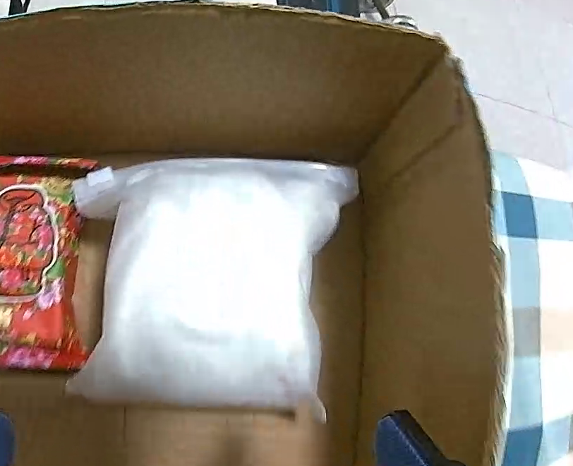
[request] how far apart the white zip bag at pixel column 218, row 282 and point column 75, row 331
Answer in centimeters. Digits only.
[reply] 8.9
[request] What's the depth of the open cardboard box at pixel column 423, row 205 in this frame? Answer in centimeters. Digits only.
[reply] 17.0
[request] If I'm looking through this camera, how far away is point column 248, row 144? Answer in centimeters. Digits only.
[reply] 20.7
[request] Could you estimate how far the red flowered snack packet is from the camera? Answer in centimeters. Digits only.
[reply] 17.0
